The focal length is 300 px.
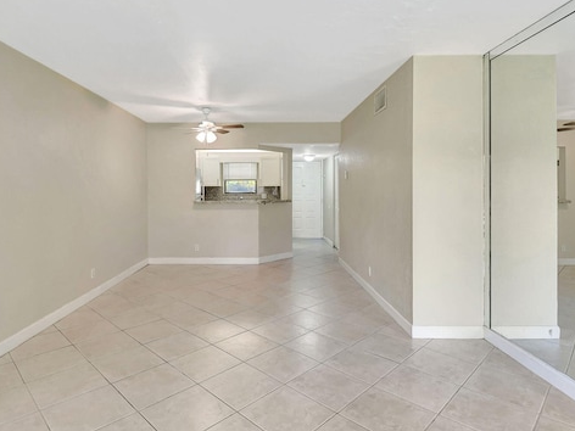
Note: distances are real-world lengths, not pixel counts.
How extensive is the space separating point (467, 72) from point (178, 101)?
330 centimetres

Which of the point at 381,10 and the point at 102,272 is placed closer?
the point at 381,10

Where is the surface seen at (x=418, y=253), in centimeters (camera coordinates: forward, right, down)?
(290, 119, 35)

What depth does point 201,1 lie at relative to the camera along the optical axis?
1877mm

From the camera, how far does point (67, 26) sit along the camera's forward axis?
209cm

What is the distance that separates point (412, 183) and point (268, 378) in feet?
6.76

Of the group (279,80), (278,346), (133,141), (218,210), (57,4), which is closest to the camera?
(57,4)

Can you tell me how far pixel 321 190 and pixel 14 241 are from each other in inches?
283

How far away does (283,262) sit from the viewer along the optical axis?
19.8ft

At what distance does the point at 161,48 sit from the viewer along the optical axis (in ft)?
8.05

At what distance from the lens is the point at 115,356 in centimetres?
245

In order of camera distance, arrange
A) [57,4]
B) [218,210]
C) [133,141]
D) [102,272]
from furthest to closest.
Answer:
[218,210] > [133,141] > [102,272] > [57,4]

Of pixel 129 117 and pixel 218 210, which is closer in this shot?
pixel 129 117

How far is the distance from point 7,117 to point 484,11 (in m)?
3.78

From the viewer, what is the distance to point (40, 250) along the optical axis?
2835 millimetres

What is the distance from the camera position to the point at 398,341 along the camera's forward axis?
9.42ft

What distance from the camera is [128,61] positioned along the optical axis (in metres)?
2.70

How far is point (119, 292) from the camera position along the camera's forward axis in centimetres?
396

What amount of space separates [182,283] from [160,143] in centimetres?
259

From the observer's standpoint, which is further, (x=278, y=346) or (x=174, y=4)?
(x=278, y=346)

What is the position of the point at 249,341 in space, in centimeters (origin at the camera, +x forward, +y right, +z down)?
(278, -36, 114)

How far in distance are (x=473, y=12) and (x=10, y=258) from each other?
13.4ft

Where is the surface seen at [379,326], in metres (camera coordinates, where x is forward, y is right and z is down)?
(3.17, 0.91, 1.12)
